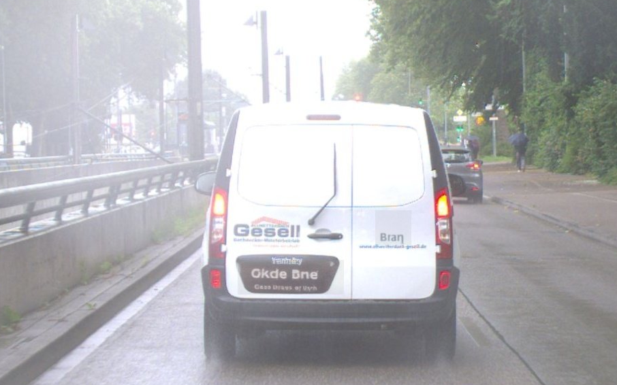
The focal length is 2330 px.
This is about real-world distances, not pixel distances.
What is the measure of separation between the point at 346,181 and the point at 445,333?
1.17m

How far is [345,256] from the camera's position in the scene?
49.2 ft

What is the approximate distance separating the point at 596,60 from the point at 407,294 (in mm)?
63019

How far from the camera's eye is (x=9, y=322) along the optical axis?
16477 millimetres

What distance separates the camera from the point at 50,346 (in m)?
15.8

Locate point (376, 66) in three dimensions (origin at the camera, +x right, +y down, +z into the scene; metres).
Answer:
(0.44, -0.81, 15.01)

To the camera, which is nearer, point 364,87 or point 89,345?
point 364,87

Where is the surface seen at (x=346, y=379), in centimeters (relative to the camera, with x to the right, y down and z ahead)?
(24, 120, 1498)

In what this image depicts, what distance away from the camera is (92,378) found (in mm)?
15038

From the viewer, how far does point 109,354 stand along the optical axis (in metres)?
14.9

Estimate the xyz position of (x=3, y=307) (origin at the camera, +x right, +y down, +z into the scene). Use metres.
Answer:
(-2.10, 0.79, 16.17)

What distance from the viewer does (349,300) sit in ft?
49.3

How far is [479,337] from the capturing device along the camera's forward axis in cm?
1841

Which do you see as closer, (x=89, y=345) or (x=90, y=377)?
(x=90, y=377)

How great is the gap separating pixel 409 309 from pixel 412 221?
558 mm

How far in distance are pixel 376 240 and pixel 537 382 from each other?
1379 mm

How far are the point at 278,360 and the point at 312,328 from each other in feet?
3.89

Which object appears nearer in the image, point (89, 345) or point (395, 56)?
point (395, 56)

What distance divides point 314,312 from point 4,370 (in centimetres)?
209

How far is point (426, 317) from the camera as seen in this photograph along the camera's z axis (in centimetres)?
1504

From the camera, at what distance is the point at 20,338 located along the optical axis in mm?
16164
